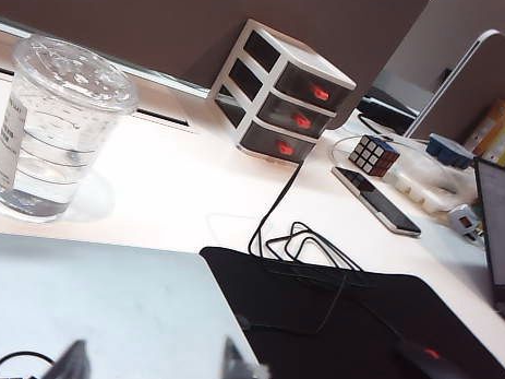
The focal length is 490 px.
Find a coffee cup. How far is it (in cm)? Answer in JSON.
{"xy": [58, 140], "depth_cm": 34.0}
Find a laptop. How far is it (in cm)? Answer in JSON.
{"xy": [9, 335], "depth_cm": 26.9}
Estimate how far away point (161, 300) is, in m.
0.350
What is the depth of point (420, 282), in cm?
64.0
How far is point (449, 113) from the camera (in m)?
1.123
